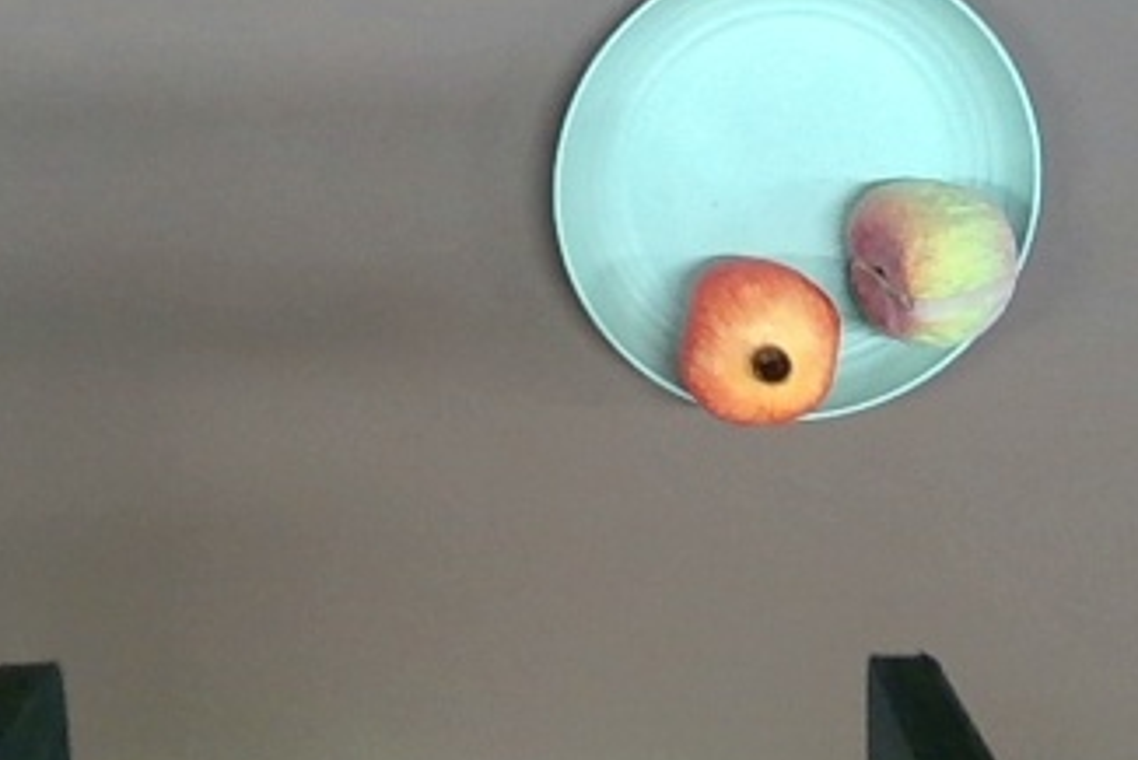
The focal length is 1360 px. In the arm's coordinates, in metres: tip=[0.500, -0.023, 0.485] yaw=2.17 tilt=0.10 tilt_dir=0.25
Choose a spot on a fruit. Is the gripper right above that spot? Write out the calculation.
Fruit: at (765, 323)
Where the gripper would land: (559, 100)
Gap right in the picture ~ 0.091 m
Gap up in the picture ~ -0.090 m
Picture right, in the arm's axes = (cos(yaw), sin(yaw)) = (cos(2.17), sin(2.17)) = (-0.564, 0.826)
Picture up, in the arm's axes = (-sin(yaw), cos(yaw)) = (-0.826, -0.564)
Move = gap right * picture right + gap up * picture up = 0.091 * (-0.564, 0.826) + (-0.090) * (-0.826, -0.564) = (0.023, 0.126) m
Goal = tip + move = (0.500, -0.023) + (0.023, 0.126) = (0.523, 0.103) m
Length of the move = sqrt(0.023**2 + 0.126**2) = 0.128 m
Lined up (within 0.02 m)? 0.128 >= 0.02, so no
